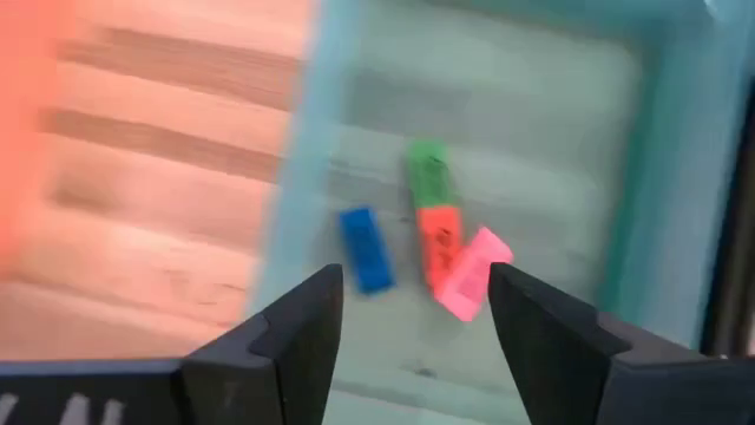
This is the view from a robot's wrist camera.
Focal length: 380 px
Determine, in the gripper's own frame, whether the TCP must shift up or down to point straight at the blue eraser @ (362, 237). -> down
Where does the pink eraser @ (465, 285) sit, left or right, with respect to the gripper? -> right
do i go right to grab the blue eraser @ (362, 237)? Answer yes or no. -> no
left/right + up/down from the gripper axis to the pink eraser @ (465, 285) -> right by 0.034 m, down by 0.057 m
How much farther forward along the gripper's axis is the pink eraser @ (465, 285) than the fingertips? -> 0.091 m
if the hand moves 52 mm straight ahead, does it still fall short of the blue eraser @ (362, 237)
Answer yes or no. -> yes
